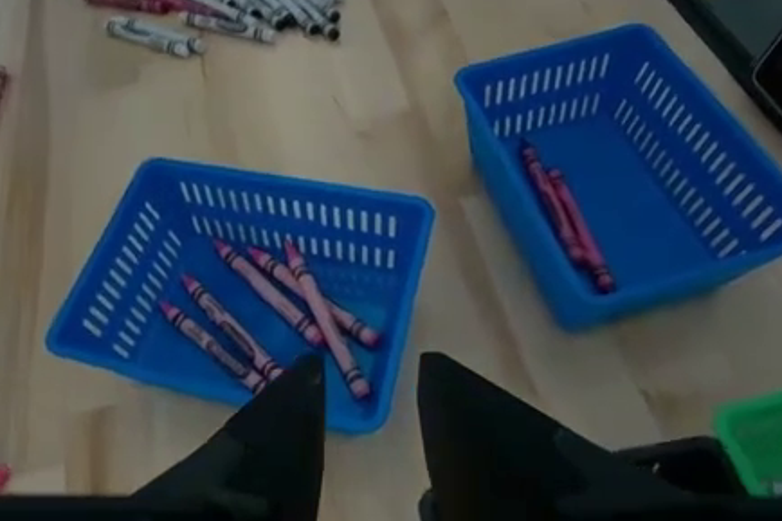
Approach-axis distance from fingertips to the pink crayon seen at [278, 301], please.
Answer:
18.9 centimetres from the fingertips.
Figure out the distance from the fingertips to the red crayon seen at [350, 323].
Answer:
The fingertips are 18.6 centimetres from the red crayon seen at [350, 323].
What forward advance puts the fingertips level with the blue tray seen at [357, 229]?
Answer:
That'd be 19.0 centimetres.
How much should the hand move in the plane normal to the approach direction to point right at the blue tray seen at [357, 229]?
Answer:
The alignment correction needed for the blue tray seen at [357, 229] in the gripper's own frame is 0.4 centimetres to the right and 2.1 centimetres down.
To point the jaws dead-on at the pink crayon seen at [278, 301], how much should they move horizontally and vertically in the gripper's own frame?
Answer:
The in-plane displacement from the gripper axis to the pink crayon seen at [278, 301] amounts to 3.7 centimetres to the left and 6.0 centimetres down.
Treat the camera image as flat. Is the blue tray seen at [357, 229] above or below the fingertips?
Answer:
The blue tray seen at [357, 229] appears above the fingertips in the camera image.
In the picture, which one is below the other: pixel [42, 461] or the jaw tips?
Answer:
Pixel [42, 461] appears below the jaw tips in the picture.
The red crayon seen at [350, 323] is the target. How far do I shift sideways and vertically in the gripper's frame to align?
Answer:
In the gripper's frame, pointing the fingers straight at the red crayon seen at [350, 323] calls for a shift of 0.1 centimetres to the right and 6.6 centimetres down.
